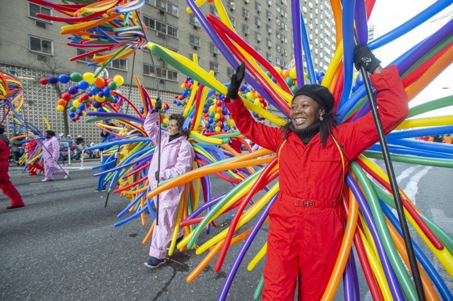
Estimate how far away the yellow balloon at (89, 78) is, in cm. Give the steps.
Endpoints: (82, 77), (95, 78)
Actual size ≈ 19.2 cm
Size in pixels = √((95 − 82)² + (78 − 77)²) = 13 px
Focal length ≈ 230 px
Depth = focal length × actual size / size in pixels = 230 × 19.2 / 13 = 339.7 cm
